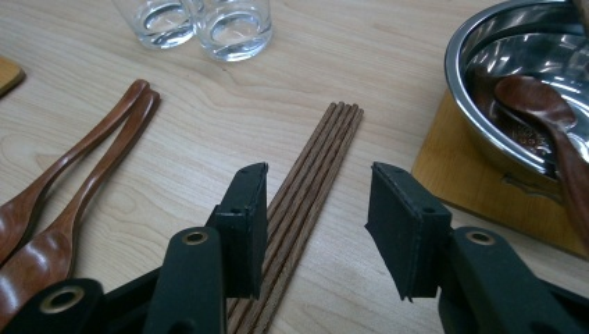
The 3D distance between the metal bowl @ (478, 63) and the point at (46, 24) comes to 16 inches.
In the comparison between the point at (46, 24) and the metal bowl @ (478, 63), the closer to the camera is the metal bowl @ (478, 63).
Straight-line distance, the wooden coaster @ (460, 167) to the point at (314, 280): 4 inches.
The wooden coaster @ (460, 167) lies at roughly 7 inches from the camera.
